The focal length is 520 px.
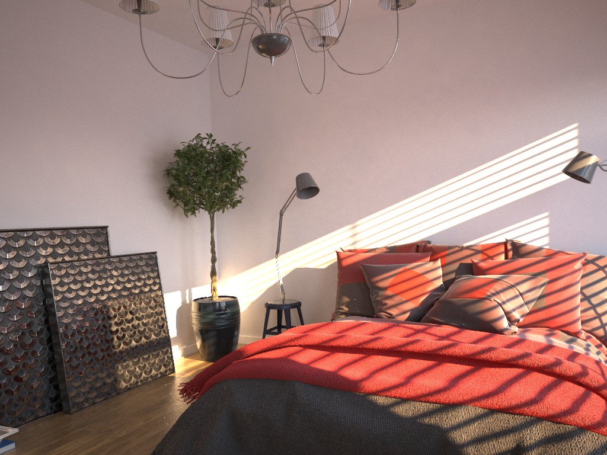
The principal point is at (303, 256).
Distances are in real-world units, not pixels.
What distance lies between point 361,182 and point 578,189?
1702mm

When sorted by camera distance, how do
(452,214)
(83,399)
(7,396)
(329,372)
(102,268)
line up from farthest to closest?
1. (452,214)
2. (102,268)
3. (83,399)
4. (7,396)
5. (329,372)

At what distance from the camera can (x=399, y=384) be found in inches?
90.6

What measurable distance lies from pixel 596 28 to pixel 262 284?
3.45 meters

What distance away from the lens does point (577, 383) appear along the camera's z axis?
219cm

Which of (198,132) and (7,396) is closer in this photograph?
(7,396)

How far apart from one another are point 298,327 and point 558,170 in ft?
7.65

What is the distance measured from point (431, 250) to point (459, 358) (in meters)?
1.76

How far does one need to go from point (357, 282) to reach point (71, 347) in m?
2.06

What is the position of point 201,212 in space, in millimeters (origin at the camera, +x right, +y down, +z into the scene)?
(-1004, -426, 5156)

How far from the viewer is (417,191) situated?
441 centimetres

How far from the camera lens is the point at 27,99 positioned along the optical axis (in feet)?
11.5

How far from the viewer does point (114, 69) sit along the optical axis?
165 inches

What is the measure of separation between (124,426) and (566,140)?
12.0 ft

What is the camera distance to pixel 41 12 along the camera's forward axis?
360cm

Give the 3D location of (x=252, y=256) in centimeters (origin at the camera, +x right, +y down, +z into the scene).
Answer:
(-51, 0, 521)

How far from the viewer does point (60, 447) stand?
2.97m

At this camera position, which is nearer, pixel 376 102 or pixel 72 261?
pixel 72 261

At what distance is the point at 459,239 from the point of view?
429 cm

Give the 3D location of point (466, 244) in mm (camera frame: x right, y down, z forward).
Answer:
(1322, -97, 4264)

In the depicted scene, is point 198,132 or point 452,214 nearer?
point 452,214

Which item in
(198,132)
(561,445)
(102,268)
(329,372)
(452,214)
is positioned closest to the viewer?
(561,445)

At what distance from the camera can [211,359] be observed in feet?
15.2
